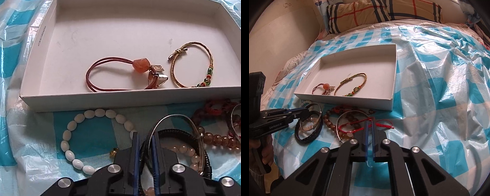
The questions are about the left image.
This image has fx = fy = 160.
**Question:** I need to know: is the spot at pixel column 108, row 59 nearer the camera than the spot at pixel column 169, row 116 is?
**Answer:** No

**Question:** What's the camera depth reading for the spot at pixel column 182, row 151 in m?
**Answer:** 0.134 m

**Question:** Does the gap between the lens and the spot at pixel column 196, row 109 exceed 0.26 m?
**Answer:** No

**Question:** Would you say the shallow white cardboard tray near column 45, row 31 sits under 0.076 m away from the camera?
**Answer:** No

